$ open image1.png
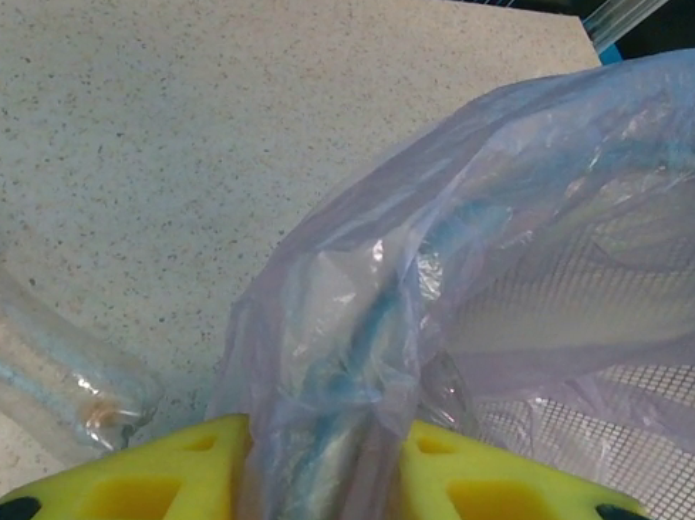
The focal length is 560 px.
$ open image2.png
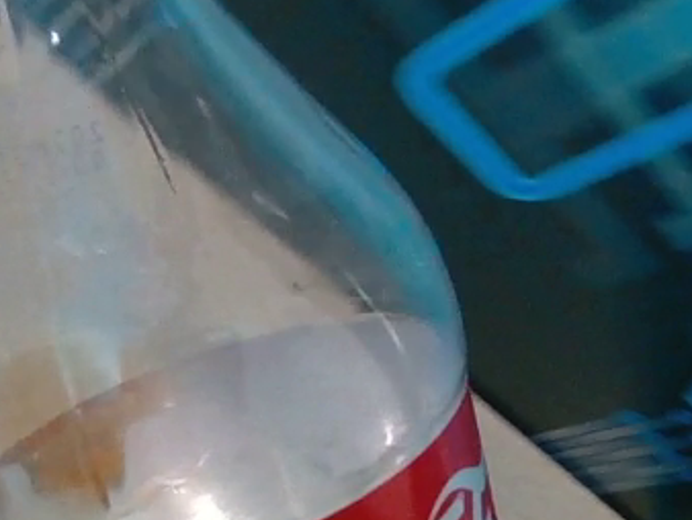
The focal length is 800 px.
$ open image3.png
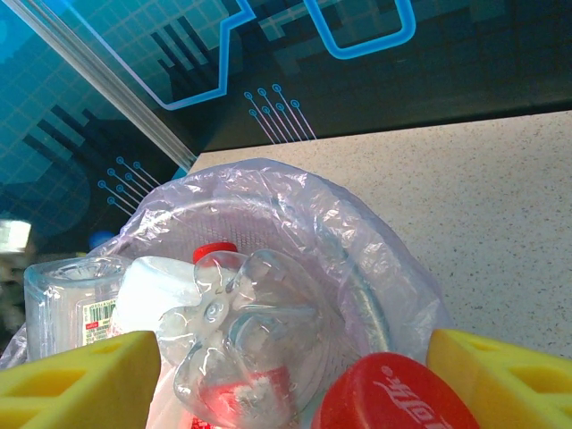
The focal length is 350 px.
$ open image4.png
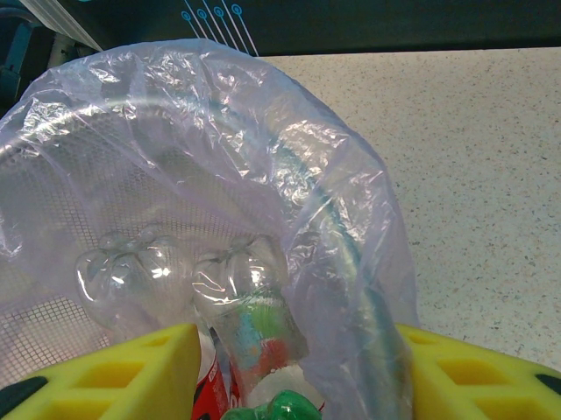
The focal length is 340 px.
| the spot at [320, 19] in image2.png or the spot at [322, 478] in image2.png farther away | spot at [320, 19] in image2.png |
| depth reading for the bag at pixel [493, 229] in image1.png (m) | 0.103 |
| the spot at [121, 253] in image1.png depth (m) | 0.348 |
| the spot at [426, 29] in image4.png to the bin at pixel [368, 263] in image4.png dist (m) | 0.479 |
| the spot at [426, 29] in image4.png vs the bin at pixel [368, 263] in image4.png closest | bin at pixel [368, 263] in image4.png |
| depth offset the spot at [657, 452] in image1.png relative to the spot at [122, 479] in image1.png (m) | 0.147 |
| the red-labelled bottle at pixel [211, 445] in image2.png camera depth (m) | 0.069 |
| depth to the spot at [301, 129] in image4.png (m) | 0.098 |
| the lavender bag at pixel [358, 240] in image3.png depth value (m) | 0.128 |
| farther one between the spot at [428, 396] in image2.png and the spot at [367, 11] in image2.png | spot at [367, 11] in image2.png |
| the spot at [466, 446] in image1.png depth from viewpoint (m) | 0.079 |
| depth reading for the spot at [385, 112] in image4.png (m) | 0.448 |
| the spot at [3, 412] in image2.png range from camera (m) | 0.072 |
